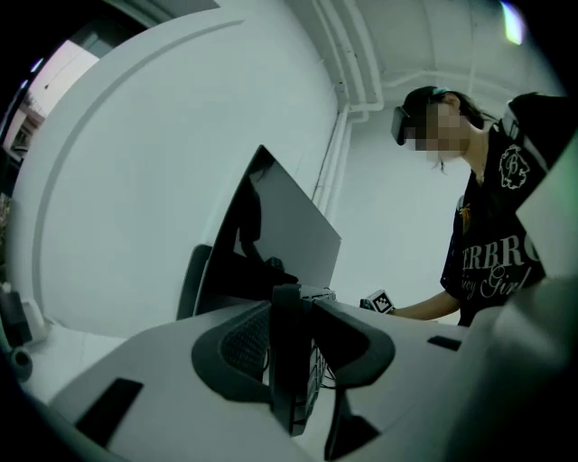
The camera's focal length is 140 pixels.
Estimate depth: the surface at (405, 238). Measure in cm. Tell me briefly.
The surface at (405, 238) sits 85.6 centimetres from the camera.
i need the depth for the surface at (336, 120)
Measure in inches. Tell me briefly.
From the lens, the surface at (336, 120) is about 44.0 inches away.
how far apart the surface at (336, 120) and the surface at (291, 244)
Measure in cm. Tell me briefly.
The distance from the surface at (336, 120) to the surface at (291, 244) is 146.8 centimetres.
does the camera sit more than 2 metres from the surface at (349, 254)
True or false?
False.
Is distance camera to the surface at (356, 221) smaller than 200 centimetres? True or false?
True.
